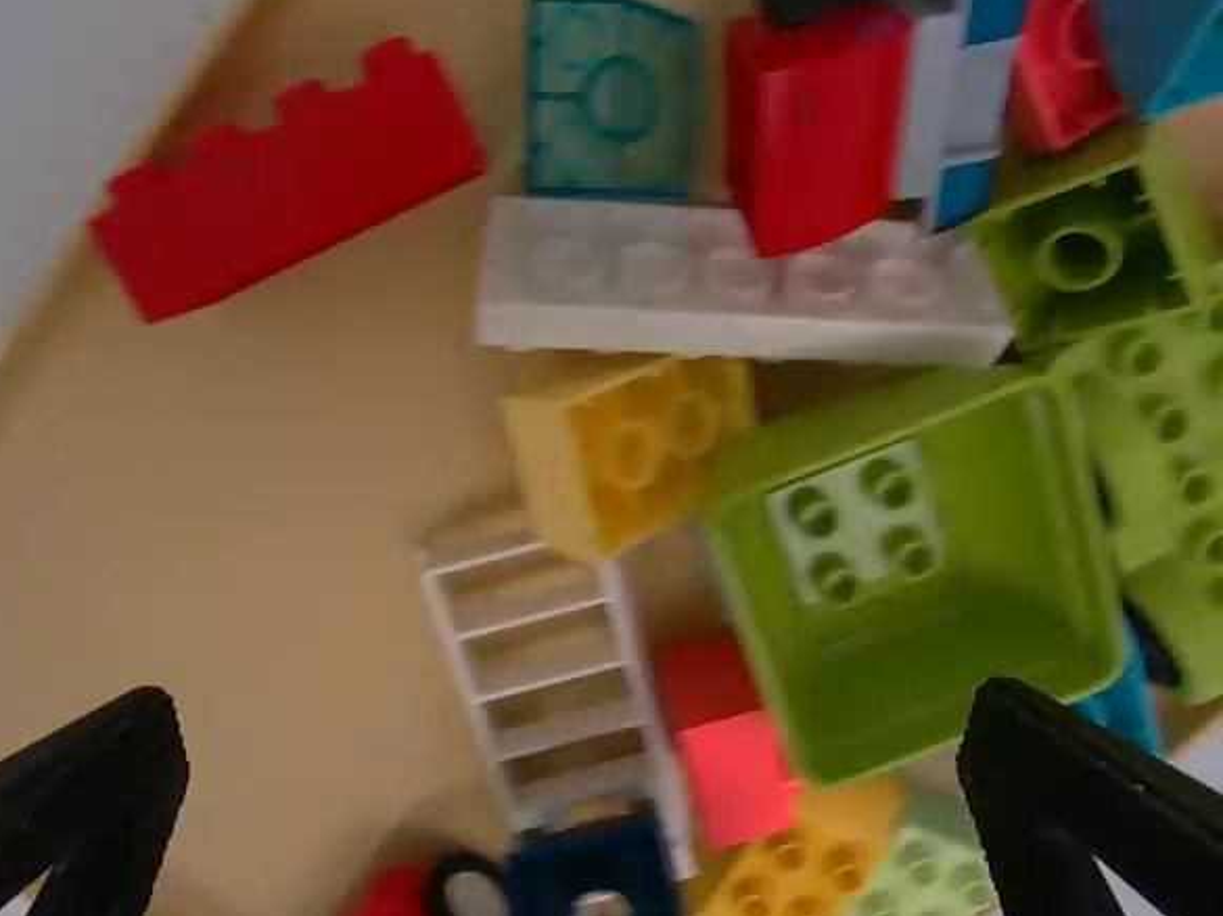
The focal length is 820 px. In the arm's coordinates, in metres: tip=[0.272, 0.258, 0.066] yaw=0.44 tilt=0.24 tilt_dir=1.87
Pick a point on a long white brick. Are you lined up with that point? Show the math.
Long white brick: pixel (743, 285)
Where the gripper would land: (564, 546)
Error right in the picture ≈ 0.033 m
Error up in the picture ≈ 0.049 m
Picture right, in the arm's axes = (cos(yaw), sin(yaw)) = (cos(0.44), sin(0.44)) = (0.905, 0.426)
Picture up, in the arm's axes = (-sin(yaw), cos(yaw)) = (-0.426, 0.905)
Move = error right × picture right + error up × picture up = 0.033 × (0.905, 0.426) + 0.049 × (-0.426, 0.905) = (0.009, 0.058) m
Goal = tip + move = (0.272, 0.258) + (0.009, 0.058) = (0.281, 0.316) m
Length of the move = √(0.009² + 0.058²) = 0.059 m
Lined up (within 0.02 m)? 0.059 ≥ 0.02, so no
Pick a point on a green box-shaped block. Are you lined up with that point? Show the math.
Green box-shaped block: pixel (929, 571)
Where the gripper would land: (564, 546)
Error right in the picture ≈ 0.075 m
Error up in the picture ≈ -0.010 m
Picture right, in the arm's axes = (cos(yaw), sin(yaw)) = (cos(0.44), sin(0.44)) = (0.905, 0.426)
Picture up, in the arm's axes = (-sin(yaw), cos(yaw)) = (-0.426, 0.905)
Move = error right × picture right + error up × picture up = 0.075 × (0.905, 0.426) + (-0.010) × (-0.426, 0.905) = (0.072, 0.023) m
Goal = tip + move = (0.272, 0.258) + (0.072, 0.023) = (0.344, 0.281) m
Length of the move = √(0.072² + 0.023²) = 0.076 m
Lined up (within 0.02 m)? 0.076 ≥ 0.02, so no
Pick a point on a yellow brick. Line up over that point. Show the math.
Yellow brick: pixel (615, 456)
Where the gripper would land: (564, 546)
Error right in the picture ≈ 0.009 m
Error up in the picture ≈ 0.018 m
Picture right, in the arm's axes = (cos(yaw), sin(yaw)) = (cos(0.44), sin(0.44)) = (0.905, 0.426)
Picture up, in the arm's axes = (-sin(yaw), cos(yaw)) = (-0.426, 0.905)
Move = error right × picture right + error up × picture up = 0.009 × (0.905, 0.426) + 0.018 × (-0.426, 0.905) = (0.000, 0.020) m
Goal = tip + move = (0.272, 0.258) + (0.000, 0.020) = (0.272, 0.278) m
Length of the move = √(0.000² + 0.020²) = 0.02000 m
Lined up before the move (within 0.02 m)? 0.02000 ≥ 0.02, so no
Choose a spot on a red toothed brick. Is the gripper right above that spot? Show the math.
Red toothed brick: pixel (293, 187)
Where the gripper would land: (564, 546)
Error right in the picture ≈ -0.044 m
Error up in the picture ≈ 0.066 m
Picture right, in the arm's axes = (cos(yaw), sin(yaw)) = (cos(0.44), sin(0.44)) = (0.905, 0.426)
Picture up, in the arm's axes = (-sin(yaw), cos(yaw)) = (-0.426, 0.905)
Move = error right × picture right + error up × picture up = -0.044 × (0.905, 0.426) + 0.066 × (-0.426, 0.905) = (-0.068, 0.041) m
Goal = tip + move = (0.272, 0.258) + (-0.068, 0.041) = (0.204, 0.299) m
Length of the move = √((-0.068)² + 0.041²) = 0.079 m
Lined up (within 0.02 m)? 0.079 ≥ 0.02, so no
